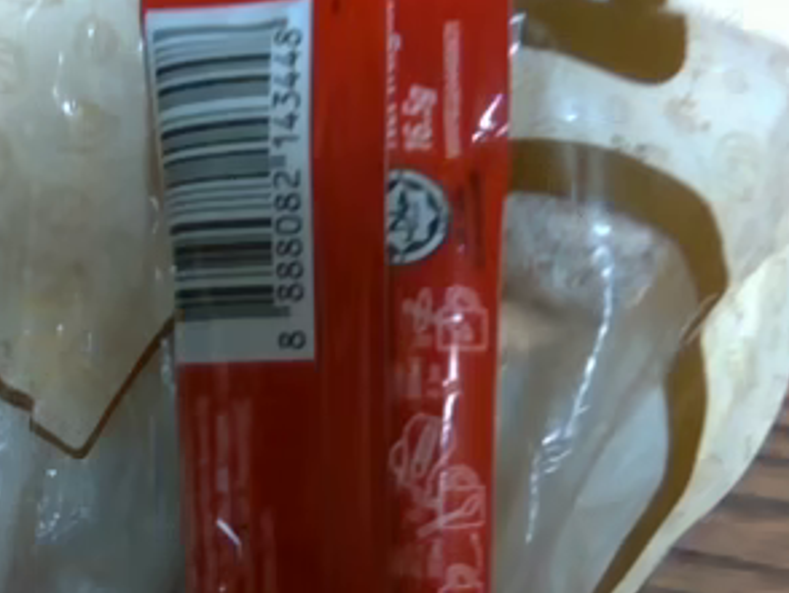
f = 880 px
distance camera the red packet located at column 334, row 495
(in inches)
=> 3.0
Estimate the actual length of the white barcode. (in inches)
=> 1.2
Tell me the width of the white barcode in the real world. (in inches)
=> 0.5
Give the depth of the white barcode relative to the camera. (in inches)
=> 3.0
